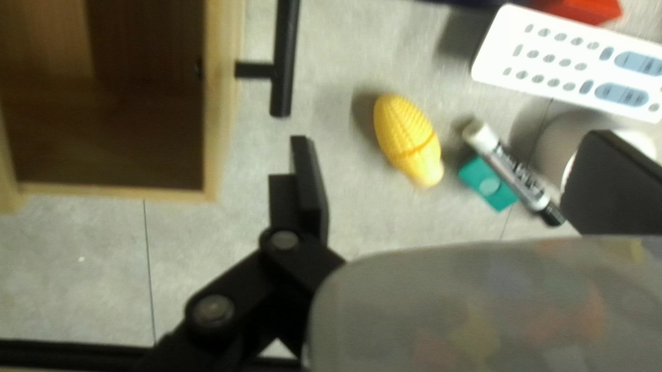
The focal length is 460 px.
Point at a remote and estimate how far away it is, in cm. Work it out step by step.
Pixel: (554, 57)
Edge pixels: (573, 103), (592, 26)
Size in pixels = sqrt((592 - 573)**2 + (103 - 26)**2) = 79 px
True size ~ 5.1 cm
Depth = focal length * true size / size in pixels = 460 * 5.1 / 79 = 29.7 cm
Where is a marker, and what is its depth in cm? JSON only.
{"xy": [480, 136], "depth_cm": 34.4}
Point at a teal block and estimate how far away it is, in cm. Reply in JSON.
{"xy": [477, 175], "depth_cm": 35.2}
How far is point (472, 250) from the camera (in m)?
0.081
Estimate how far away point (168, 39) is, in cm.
30.9
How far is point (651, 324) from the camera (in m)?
0.067
